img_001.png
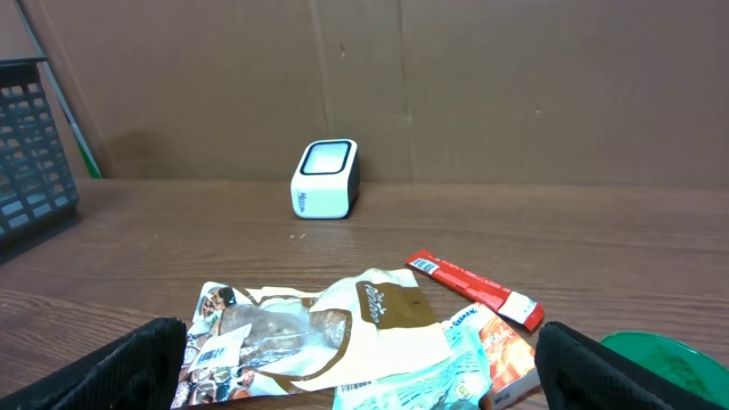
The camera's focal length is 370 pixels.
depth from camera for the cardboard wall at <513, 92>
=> approximately 21.6 inches
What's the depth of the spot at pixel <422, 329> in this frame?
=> approximately 11.7 inches
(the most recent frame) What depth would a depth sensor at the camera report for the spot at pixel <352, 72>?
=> approximately 24.4 inches
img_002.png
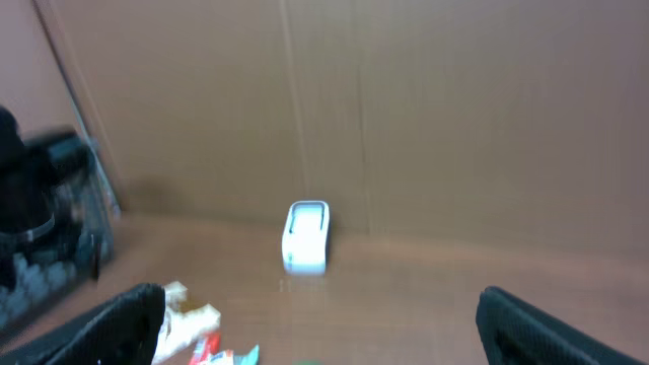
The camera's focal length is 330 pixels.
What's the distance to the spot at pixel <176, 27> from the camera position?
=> approximately 28.3 inches
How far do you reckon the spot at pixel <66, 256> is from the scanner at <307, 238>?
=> approximately 15.5 inches
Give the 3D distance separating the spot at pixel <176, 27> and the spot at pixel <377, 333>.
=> approximately 28.9 inches
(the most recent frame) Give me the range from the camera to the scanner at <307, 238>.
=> approximately 26.3 inches
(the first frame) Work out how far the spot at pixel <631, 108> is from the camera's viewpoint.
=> approximately 19.8 inches
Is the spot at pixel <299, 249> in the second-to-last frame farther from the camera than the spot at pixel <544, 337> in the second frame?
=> yes
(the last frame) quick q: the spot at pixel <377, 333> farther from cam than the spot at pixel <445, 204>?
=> no
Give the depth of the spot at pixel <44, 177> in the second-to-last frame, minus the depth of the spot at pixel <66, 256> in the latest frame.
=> 5.8 inches
